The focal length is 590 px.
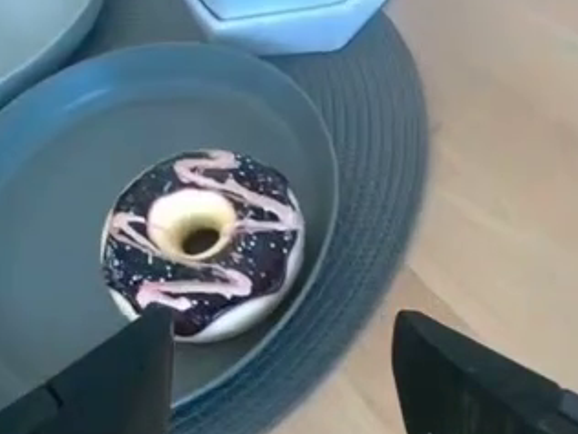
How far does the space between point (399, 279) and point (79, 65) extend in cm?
20.2

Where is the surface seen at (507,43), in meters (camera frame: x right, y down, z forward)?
(0.103, -0.082, 0.295)

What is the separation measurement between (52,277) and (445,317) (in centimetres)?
17.2

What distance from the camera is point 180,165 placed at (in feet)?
0.821

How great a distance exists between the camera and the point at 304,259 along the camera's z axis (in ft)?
0.802

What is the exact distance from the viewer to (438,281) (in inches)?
9.22

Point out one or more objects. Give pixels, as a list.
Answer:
- chocolate-brown donut [198, 249]

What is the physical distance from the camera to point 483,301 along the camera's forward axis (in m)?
0.227

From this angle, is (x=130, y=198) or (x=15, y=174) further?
(x=15, y=174)

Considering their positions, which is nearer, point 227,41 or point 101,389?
point 101,389

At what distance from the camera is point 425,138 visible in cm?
27.2

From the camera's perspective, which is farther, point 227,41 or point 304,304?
point 227,41

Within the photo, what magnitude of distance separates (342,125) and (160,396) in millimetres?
213

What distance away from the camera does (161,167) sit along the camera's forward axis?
0.254 meters

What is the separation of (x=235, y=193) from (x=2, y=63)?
0.691ft

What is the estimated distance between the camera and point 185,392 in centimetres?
21.9

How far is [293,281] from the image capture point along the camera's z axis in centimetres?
24.0

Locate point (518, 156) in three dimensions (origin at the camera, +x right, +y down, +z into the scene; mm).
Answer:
(96, -25, 260)
